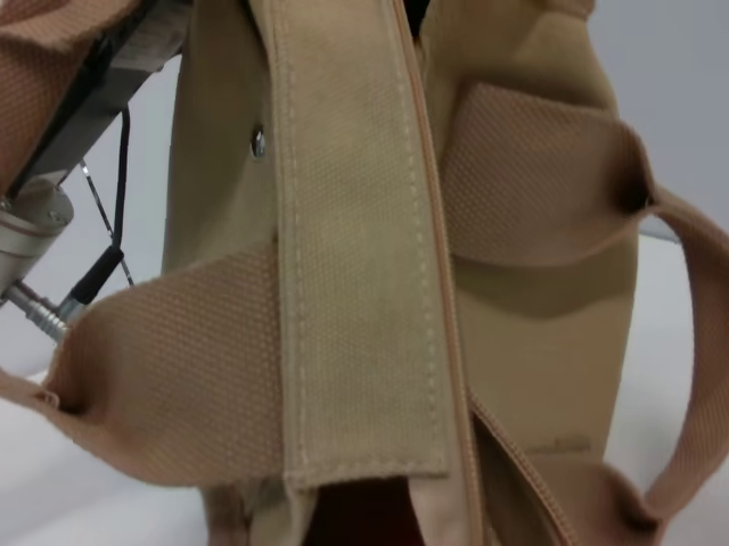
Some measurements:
depth of point 33,345
In inches, please. Digits only. 27
camera distance: point 141,195 less than point 619,16? no
Depth to point 103,213, please. In inches, please. Digits only. 25
Give the depth of point 670,113 relative to the camera. In inches, please. Digits only. 22
